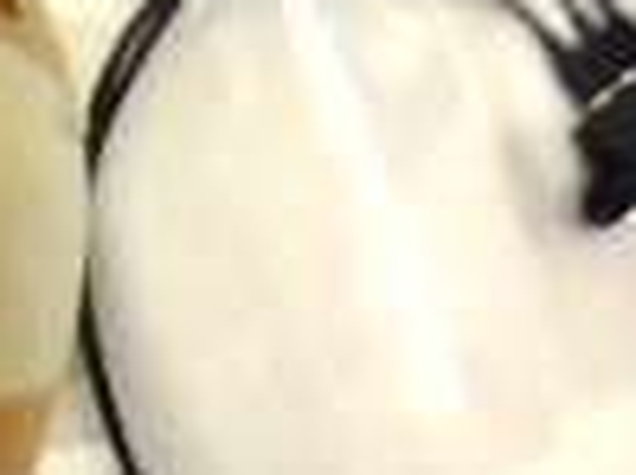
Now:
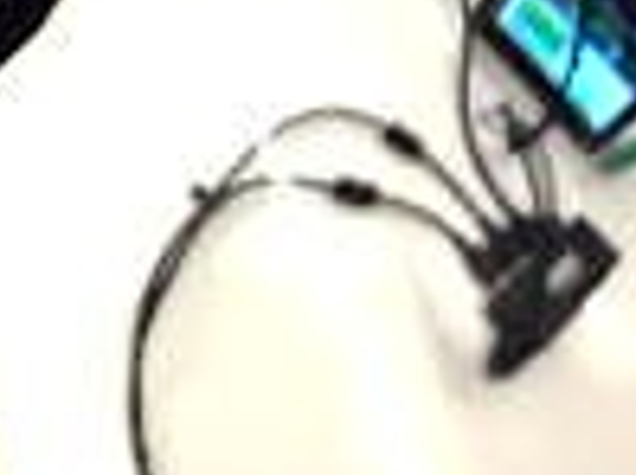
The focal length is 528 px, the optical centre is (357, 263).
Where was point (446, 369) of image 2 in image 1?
[515, 194]
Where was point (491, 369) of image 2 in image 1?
[578, 204]
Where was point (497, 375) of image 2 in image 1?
[586, 214]
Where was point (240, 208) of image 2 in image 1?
out of view
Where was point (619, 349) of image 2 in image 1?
out of view
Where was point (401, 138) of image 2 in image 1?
out of view
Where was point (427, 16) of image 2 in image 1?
out of view
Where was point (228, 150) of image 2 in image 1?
out of view
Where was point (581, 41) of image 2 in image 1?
out of view
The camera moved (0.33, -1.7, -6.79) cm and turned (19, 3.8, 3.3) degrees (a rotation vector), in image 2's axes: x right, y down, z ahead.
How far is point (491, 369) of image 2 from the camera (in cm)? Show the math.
Same point in image 1: (578, 204)
Lens distortion: too large to triangulate
Depth ~ 25.7 cm
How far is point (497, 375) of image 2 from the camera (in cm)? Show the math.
Same point in image 1: (586, 214)
Lens distortion: too large to triangulate
Depth ~ 25.4 cm
